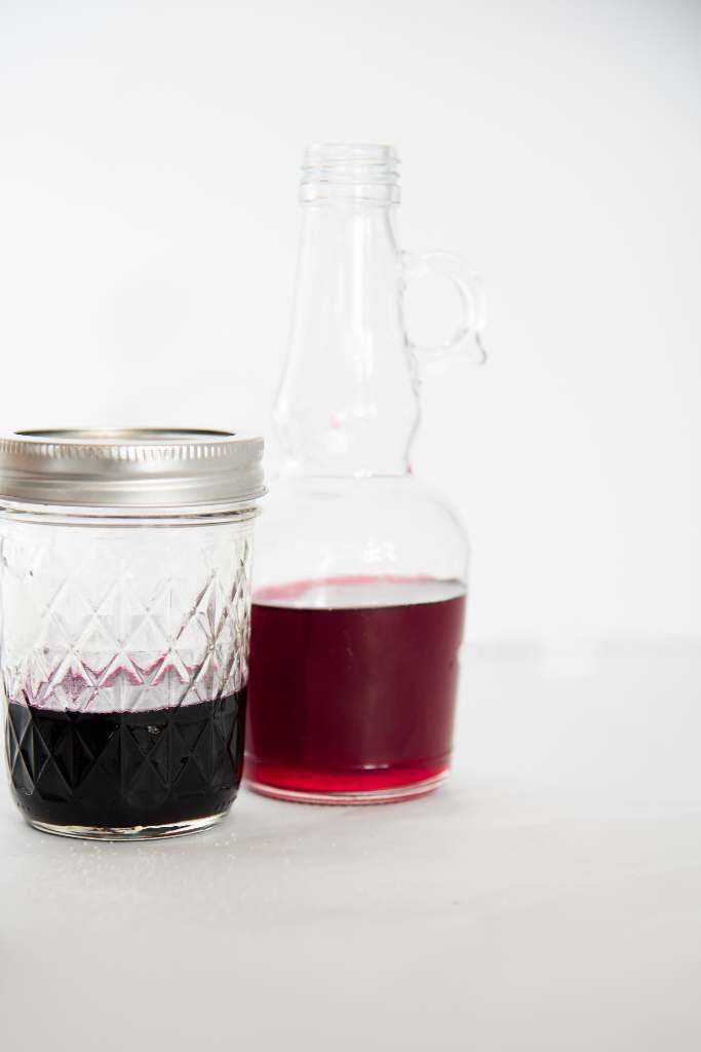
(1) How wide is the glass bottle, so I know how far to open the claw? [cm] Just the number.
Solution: 5.8
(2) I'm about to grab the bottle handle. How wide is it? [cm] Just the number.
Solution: 2.7
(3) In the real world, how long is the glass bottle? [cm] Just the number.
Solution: 20.2
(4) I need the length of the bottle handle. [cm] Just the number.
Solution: 3.8
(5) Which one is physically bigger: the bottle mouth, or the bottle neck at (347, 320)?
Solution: bottle neck
